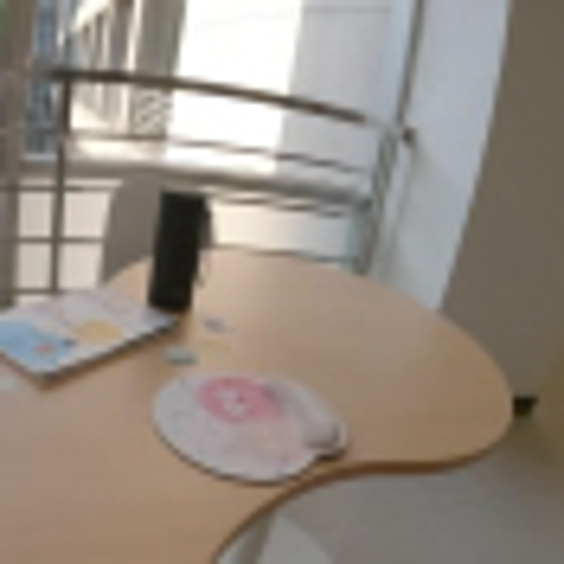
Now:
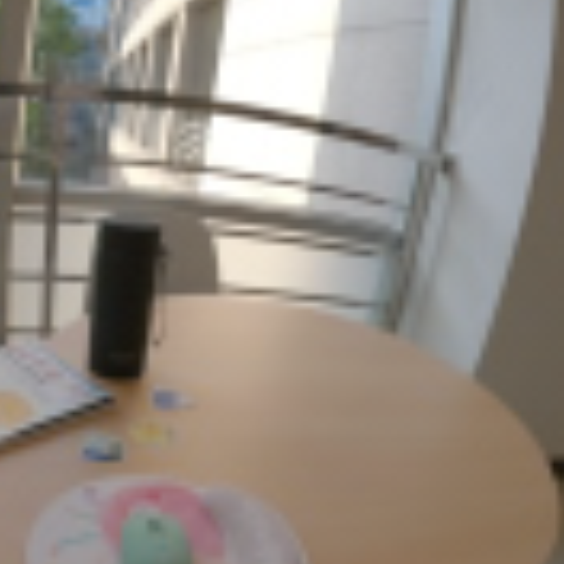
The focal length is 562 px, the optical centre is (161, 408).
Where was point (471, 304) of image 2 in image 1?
[432, 257]
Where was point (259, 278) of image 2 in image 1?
[241, 238]
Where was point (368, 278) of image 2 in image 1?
[337, 236]
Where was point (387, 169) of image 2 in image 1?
[354, 140]
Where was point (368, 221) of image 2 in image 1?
[336, 185]
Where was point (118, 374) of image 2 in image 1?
[175, 307]
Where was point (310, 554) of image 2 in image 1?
[340, 418]
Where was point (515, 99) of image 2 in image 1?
[471, 78]
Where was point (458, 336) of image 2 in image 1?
[421, 285]
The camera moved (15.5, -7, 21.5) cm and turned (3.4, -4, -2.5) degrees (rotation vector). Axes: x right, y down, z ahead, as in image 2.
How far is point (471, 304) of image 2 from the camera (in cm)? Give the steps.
Match in image 1: (432, 257)
Lens distortion: too large to triangulate
Depth by eye ~ 171.0 cm
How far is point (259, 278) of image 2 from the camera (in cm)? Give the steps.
Match in image 1: (241, 238)
Lens distortion: too large to triangulate
Depth by eye ~ 211.6 cm
